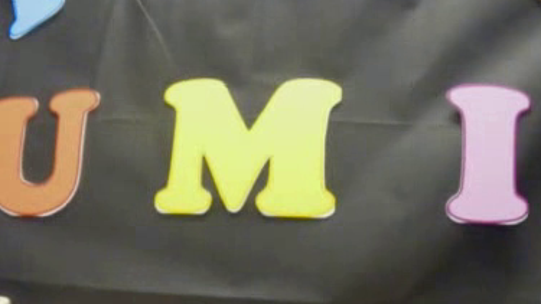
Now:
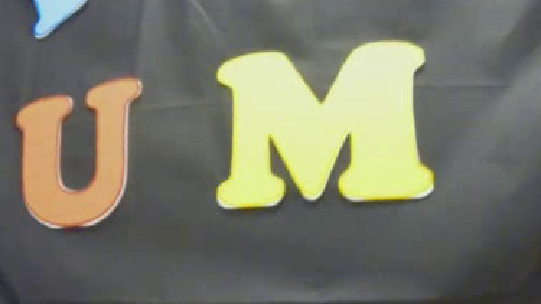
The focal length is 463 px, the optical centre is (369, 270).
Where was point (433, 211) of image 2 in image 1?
[332, 230]
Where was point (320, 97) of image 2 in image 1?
[249, 124]
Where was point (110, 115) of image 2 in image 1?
[70, 121]
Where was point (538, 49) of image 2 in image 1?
[442, 95]
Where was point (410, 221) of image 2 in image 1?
[312, 236]
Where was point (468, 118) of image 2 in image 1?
[371, 153]
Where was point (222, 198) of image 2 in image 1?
[159, 203]
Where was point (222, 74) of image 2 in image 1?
[169, 95]
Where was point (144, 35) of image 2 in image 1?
[106, 50]
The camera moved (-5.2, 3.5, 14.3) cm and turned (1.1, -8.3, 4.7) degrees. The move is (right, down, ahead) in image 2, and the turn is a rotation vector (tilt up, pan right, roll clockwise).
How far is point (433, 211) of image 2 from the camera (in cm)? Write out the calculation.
In image 1: (332, 230)
Lens distortion: too large to triangulate
Estimated depth ≈ 70.3 cm
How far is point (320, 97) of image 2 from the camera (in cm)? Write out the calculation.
In image 1: (249, 124)
Lens distortion: too large to triangulate
Estimated depth ≈ 69.8 cm
